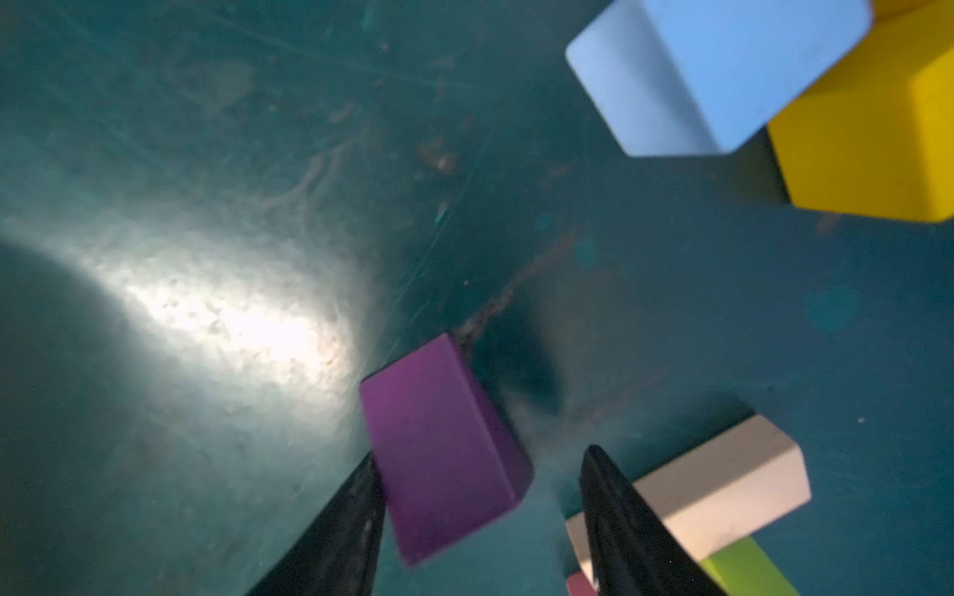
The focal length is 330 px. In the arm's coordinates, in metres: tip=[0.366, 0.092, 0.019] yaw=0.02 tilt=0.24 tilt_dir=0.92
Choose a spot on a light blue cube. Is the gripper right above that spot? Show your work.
Light blue cube: at (687, 71)
Where the gripper would land: (474, 454)
Error right in the picture ≈ 0.029 m
Error up in the picture ≈ 0.090 m
Picture right, in the arm's axes = (cos(yaw), sin(yaw)) = (cos(0.02), sin(0.02)) = (1.000, 0.020)
Picture up, in the arm's axes = (-sin(yaw), cos(yaw)) = (-0.020, 1.000)
Move = error right × picture right + error up × picture up = 0.029 × (1.000, 0.020) + 0.090 × (-0.020, 1.000) = (0.027, 0.091) m
New position = tip + move = (0.366, 0.092) + (0.027, 0.091) = (0.393, 0.183) m
Distance to move = √(0.027² + 0.091²) = 0.095 m
Lined up (within 0.02 m)? 0.095 ≥ 0.02, so no
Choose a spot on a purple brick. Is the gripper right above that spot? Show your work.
Purple brick: at (452, 460)
Where the gripper would land: (474, 454)
Error right in the picture ≈ -0.008 m
Error up in the picture ≈ 0.016 m
Picture right, in the arm's axes = (cos(yaw), sin(yaw)) = (cos(0.02), sin(0.02)) = (1.000, 0.020)
Picture up, in the arm's axes = (-sin(yaw), cos(yaw)) = (-0.020, 1.000)
Move = error right × picture right + error up × picture up = -0.008 × (1.000, 0.020) + 0.016 × (-0.020, 1.000) = (-0.008, 0.016) m
New position = tip + move = (0.366, 0.092) + (-0.008, 0.016) = (0.358, 0.108) m
Distance to move = √((-0.008)² + 0.016²) = 0.018 m
Lined up (within 0.02 m)? 0.018 < 0.02, so yes
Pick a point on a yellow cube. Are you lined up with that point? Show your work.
Yellow cube: at (862, 137)
Where the gripper would land: (474, 454)
Error right in the picture ≈ 0.080 m
Error up in the picture ≈ 0.083 m
Picture right, in the arm's axes = (cos(yaw), sin(yaw)) = (cos(0.02), sin(0.02)) = (1.000, 0.020)
Picture up, in the arm's axes = (-sin(yaw), cos(yaw)) = (-0.020, 1.000)
Move = error right × picture right + error up × picture up = 0.080 × (1.000, 0.020) + 0.083 × (-0.020, 1.000) = (0.078, 0.085) m
New position = tip + move = (0.366, 0.092) + (0.078, 0.085) = (0.444, 0.177) m
Distance to move = √(0.078² + 0.085²) = 0.115 m
Lined up (within 0.02 m)? 0.115 ≥ 0.02, so no
